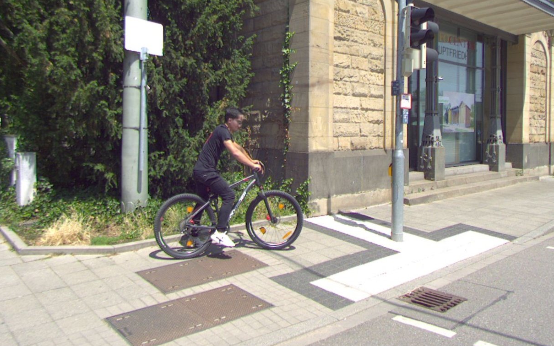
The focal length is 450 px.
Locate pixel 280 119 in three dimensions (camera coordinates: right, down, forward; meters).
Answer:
(0.06, -0.89, 7.81)

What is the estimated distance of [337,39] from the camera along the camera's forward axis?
7.74 meters

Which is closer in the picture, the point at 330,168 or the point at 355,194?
the point at 330,168

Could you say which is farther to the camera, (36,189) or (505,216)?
(505,216)

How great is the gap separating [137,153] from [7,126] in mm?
2913

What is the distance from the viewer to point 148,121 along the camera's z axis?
271 inches

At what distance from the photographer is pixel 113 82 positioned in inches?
241

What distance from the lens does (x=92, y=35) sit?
6003 mm

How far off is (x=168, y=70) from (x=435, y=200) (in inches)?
225

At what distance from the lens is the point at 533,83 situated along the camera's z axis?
13.7 m

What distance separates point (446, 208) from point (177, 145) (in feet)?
16.3

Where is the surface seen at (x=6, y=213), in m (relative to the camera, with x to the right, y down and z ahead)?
(-3.64, 0.51, 6.12)

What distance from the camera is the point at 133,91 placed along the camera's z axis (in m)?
6.12

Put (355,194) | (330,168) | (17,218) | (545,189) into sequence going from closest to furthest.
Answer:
(17,218)
(330,168)
(355,194)
(545,189)

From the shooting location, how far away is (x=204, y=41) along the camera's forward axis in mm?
6854

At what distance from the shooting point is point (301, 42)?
23.9 ft

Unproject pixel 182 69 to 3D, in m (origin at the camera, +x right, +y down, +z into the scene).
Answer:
(-1.47, -1.54, 6.92)

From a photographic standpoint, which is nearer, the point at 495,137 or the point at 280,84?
the point at 280,84

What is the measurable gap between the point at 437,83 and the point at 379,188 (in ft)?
10.3

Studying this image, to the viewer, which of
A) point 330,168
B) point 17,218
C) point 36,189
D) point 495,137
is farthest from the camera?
point 495,137

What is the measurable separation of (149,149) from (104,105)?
3.89 feet

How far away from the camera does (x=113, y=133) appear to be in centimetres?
642

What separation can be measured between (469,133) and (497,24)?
294 cm
